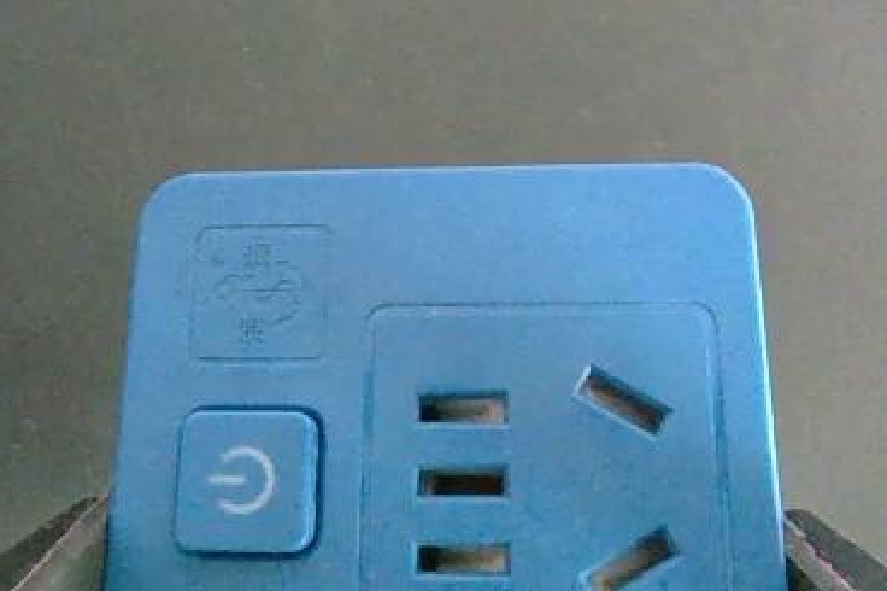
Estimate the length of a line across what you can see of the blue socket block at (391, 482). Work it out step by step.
Physical span ≈ 5.8 cm
Opposite edges: (116, 482), (774, 482)
Span in the image = 774 − 116 = 658 px
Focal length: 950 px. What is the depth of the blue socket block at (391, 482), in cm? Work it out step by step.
Depth = focal length × physical span ÷ span in the image = 950 × 5.8 ÷ 658 = 8.4 cm
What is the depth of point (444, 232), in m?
0.088
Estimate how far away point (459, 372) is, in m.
0.084
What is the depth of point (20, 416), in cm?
14.8
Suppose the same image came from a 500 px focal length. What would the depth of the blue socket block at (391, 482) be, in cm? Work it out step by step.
Depth = focal length × physical span ÷ span in the image = 500 × 5.8 ÷ 658 = 4.4 cm
